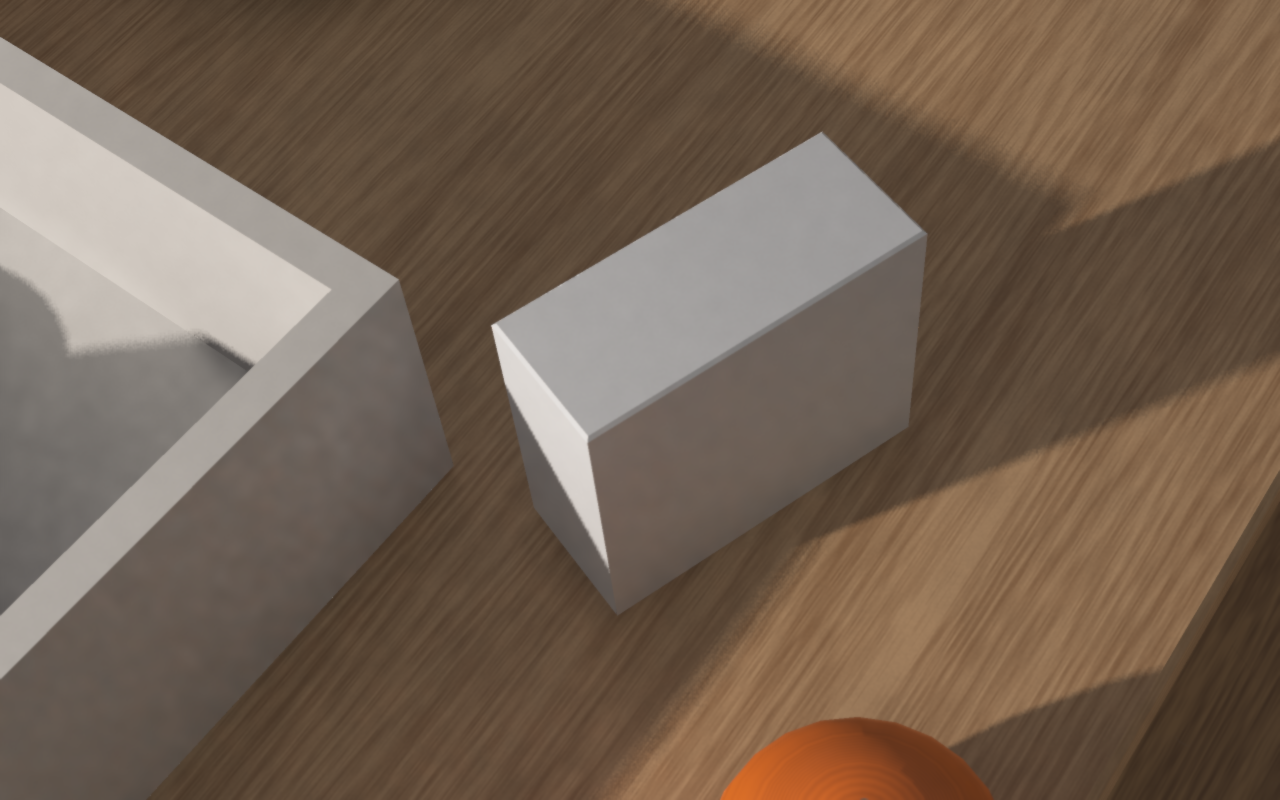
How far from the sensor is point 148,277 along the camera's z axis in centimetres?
45.8

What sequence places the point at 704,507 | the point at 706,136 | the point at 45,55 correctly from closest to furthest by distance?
1. the point at 704,507
2. the point at 706,136
3. the point at 45,55

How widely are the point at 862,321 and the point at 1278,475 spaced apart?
115 millimetres

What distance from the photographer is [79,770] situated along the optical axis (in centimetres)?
37.6

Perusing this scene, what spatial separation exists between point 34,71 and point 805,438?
196mm

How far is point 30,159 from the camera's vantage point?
1.475 feet

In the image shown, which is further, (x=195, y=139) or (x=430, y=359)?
(x=195, y=139)

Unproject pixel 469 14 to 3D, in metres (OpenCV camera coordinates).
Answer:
(-0.049, -0.111, 0.530)

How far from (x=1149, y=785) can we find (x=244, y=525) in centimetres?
99.5

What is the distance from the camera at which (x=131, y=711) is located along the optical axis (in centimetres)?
38.1

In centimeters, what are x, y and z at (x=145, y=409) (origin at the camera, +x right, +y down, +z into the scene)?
(-12.3, 0.2, 45.7)

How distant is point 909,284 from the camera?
39.1 centimetres

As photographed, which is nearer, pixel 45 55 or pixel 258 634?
pixel 258 634

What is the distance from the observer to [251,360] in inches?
17.84

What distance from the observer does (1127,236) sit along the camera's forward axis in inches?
18.52

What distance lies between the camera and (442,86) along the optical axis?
1.692 ft

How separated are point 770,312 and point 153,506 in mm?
128

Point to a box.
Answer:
[716,368]
